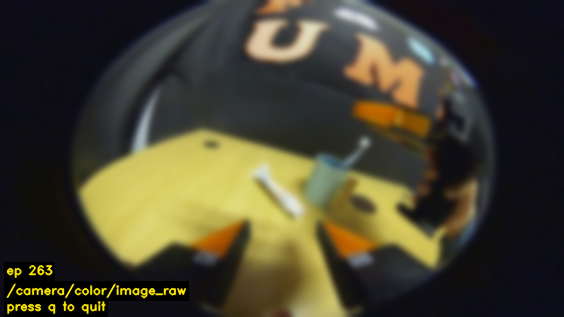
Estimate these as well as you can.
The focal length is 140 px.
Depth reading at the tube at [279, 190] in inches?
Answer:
10.0 in
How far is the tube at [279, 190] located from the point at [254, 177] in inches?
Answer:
3.5 in
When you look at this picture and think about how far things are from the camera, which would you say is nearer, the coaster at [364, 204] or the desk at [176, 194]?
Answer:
the desk
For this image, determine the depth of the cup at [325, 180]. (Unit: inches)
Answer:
10.2 in
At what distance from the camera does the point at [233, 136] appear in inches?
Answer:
22.3 in
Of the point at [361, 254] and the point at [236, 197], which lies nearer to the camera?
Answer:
the point at [361, 254]
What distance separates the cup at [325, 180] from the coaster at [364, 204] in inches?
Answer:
7.4 in
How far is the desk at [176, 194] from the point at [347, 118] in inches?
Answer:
22.7 in
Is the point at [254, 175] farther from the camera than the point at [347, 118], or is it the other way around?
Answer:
the point at [347, 118]
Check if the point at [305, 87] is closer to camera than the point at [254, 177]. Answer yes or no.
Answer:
no
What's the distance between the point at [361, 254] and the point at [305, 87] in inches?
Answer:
21.2 in
